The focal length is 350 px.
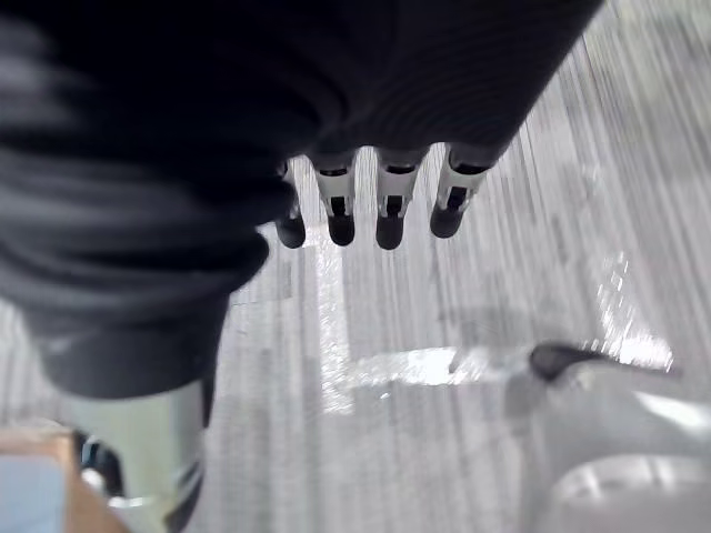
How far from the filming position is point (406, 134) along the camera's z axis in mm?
88

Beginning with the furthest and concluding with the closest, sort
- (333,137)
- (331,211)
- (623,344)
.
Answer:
(623,344) > (331,211) > (333,137)

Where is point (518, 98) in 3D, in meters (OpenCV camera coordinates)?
(0.040, -0.042, 0.079)

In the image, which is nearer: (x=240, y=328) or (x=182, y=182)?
(x=182, y=182)

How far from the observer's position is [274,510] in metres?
0.583

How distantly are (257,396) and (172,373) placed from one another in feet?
1.973

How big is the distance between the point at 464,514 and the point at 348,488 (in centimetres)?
17.6

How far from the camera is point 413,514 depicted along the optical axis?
526 mm

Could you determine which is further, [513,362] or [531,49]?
[513,362]

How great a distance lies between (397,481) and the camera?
1.768ft

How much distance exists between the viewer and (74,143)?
0.152ft

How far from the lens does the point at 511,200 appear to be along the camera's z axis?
21.61 inches

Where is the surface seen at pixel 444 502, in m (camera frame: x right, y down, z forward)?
(0.156, 0.322, 0.516)

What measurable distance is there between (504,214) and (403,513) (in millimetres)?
483

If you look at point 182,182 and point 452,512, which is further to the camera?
point 452,512

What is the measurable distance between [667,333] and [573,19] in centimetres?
56.5

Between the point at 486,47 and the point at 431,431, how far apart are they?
555 millimetres

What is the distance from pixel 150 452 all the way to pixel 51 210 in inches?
2.04

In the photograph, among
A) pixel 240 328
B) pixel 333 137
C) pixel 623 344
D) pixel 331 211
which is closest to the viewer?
pixel 333 137

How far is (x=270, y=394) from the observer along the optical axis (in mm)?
621

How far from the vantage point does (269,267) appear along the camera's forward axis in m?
0.654

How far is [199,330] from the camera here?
6.9 cm

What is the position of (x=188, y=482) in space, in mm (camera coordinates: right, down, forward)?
(-36, 48, 84)
